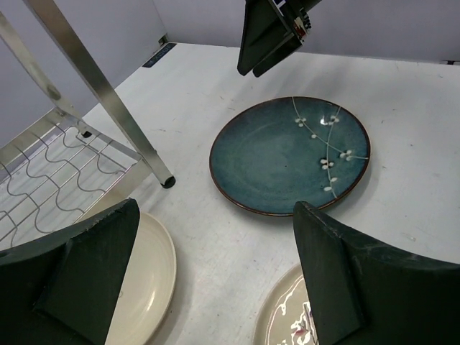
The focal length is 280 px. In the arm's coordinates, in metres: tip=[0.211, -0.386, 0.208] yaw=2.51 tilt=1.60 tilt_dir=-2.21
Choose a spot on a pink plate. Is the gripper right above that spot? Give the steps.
Pink plate: pixel (287, 316)
Where the gripper would land: (261, 307)
Gap right in the picture ≈ 0.025 m
Gap up in the picture ≈ -0.009 m
Picture right, in the arm's axes = (cos(yaw), sin(yaw)) = (cos(2.51), sin(2.51)) = (-0.807, 0.590)
Picture up, in the arm's axes = (-sin(yaw), cos(yaw)) = (-0.590, -0.807)
Move = gap right × picture right + gap up × picture up = 0.025 × (-0.807, 0.590) + (-0.009) × (-0.590, -0.807) = (-0.015, 0.022) m
Goal = tip + move = (0.211, -0.386) + (-0.015, 0.022) = (0.196, -0.364) m
Distance to move = √((-0.015)² + 0.022²) = 0.027 m
Lined up (within 0.02 m)? 0.027 ≥ 0.02, so no
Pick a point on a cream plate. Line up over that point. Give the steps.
Cream plate: pixel (147, 267)
Where the gripper would land: (261, 307)
Gap right in the picture ≈ -0.142 m
Gap up in the picture ≈ 0.060 m
Picture right, in the arm's axes = (cos(yaw), sin(yaw)) = (cos(2.51), sin(2.51)) = (-0.807, 0.590)
Picture up, in the arm's axes = (-sin(yaw), cos(yaw)) = (-0.590, -0.807)
Move = gap right × picture right + gap up × picture up = -0.142 × (-0.807, 0.590) + 0.060 × (-0.590, -0.807) = (0.079, -0.132) m
Goal = tip + move = (0.211, -0.386) + (0.079, -0.132) = (0.290, -0.518) m
Distance to move = √(0.079² + (-0.132)²) = 0.154 m
Already lined up (within 0.02 m)? 0.154 ≥ 0.02, so no
